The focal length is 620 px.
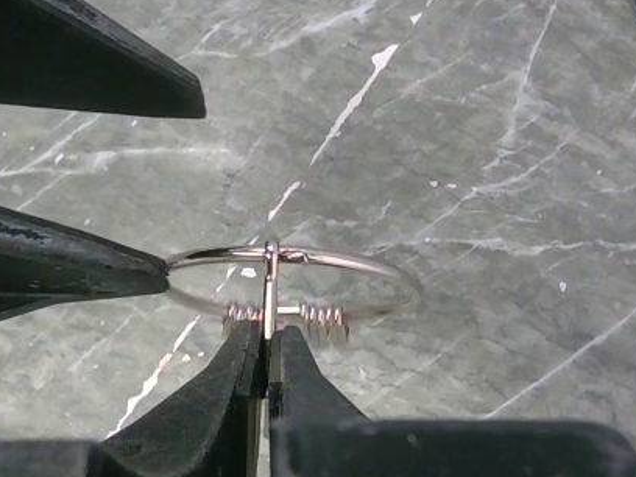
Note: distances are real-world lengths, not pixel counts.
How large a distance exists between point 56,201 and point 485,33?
0.955 ft

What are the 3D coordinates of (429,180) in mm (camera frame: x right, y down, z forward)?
(66, -35, 370)

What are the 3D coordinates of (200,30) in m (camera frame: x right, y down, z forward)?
(-0.079, -0.138, 0.409)

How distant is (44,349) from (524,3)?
14.51 inches

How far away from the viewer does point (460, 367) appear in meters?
0.34

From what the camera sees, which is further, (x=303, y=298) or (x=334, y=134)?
(x=334, y=134)

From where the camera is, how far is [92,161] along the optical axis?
0.38 meters

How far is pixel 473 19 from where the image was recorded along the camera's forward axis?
405 mm

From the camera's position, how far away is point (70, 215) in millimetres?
370

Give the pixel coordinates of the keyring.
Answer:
(365,265)

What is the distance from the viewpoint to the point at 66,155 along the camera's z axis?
1.257ft

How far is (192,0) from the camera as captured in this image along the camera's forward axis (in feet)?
1.37

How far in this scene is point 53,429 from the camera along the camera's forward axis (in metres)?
0.33

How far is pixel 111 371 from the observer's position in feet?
1.11

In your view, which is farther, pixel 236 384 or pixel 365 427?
pixel 236 384

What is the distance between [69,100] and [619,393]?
1.001 ft

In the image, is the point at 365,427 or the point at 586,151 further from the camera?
the point at 586,151

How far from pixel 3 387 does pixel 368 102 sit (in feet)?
0.90
